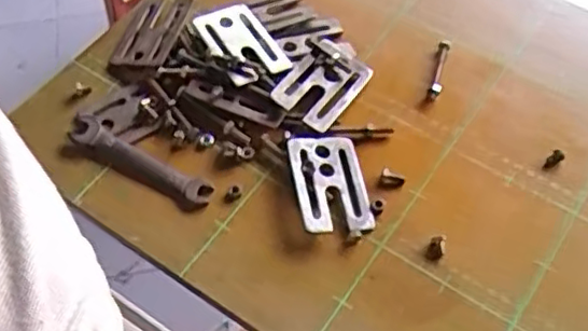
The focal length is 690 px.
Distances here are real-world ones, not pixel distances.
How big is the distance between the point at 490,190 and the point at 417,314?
0.114m

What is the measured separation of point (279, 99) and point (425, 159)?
12.0 cm

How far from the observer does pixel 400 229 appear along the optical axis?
1.612 ft

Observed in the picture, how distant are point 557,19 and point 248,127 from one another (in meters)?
0.291

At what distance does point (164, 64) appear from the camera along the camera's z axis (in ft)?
1.847

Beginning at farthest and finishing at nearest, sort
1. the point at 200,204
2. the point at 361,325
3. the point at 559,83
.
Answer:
the point at 559,83 > the point at 200,204 > the point at 361,325

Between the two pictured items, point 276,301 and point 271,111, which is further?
point 271,111

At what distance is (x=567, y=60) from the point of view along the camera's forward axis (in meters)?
0.573

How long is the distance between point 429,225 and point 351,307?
0.272 feet

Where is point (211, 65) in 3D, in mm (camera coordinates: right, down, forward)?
(-65, -79, 547)

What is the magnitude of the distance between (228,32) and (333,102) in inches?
4.21

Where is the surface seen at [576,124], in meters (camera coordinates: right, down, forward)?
(0.219, -0.032, 0.532)

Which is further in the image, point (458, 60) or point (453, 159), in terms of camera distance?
point (458, 60)

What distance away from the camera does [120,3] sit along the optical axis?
155.2 cm

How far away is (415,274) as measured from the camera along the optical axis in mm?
475

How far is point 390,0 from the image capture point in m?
0.630

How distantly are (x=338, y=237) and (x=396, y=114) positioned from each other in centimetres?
12.4

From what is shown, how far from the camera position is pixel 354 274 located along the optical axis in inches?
18.78

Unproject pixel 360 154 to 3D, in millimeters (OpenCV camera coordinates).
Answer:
(51, -8, 527)

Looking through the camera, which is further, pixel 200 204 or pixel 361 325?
pixel 200 204

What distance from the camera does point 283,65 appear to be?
21.84 inches

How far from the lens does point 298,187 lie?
1.647 ft

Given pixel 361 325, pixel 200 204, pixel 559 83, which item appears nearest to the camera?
pixel 361 325
